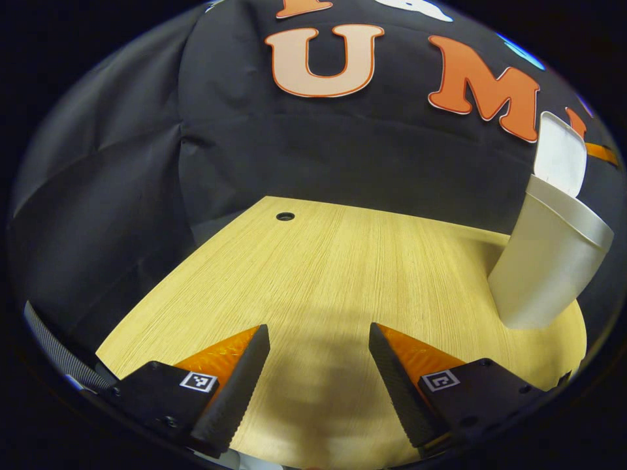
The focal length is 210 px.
Which object lies further away from the lens, the spot at (198, 104) or the spot at (191, 284)? Reply in plain English. Out of the spot at (198, 104) and the spot at (191, 284), the one further from the camera is the spot at (198, 104).
What distance separates the spot at (202, 154) from the spot at (191, 284)? Reply in plain English. Between the spot at (202, 154) and the spot at (191, 284), the distance is 43.7 centimetres.
I want to know how far the spot at (202, 154) is from the camera. Reply in plain English. The spot at (202, 154) lies at roughly 52.3 centimetres from the camera.
the depth at the spot at (407, 256)? Reply in plain English. From where the picture was taken, the spot at (407, 256) is about 42.3 centimetres away.
From the camera, how far is the spot at (160, 306)? Reply in plain English. The estimated depth of the spot at (160, 306) from the camera is 28.4 centimetres.
Measure how far the spot at (316, 230) and the spot at (198, 104) are from each other. Reply in plain English. distance from the spot at (316, 230) to the spot at (198, 104) is roughly 54.7 centimetres
The spot at (316, 230) is how far from the camera? Reply in plain English. The distance between the camera and the spot at (316, 230) comes out to 51.4 centimetres.
Depth to the spot at (281, 365), please. Reply in plain English. The camera depth at the spot at (281, 365) is 22.0 centimetres.
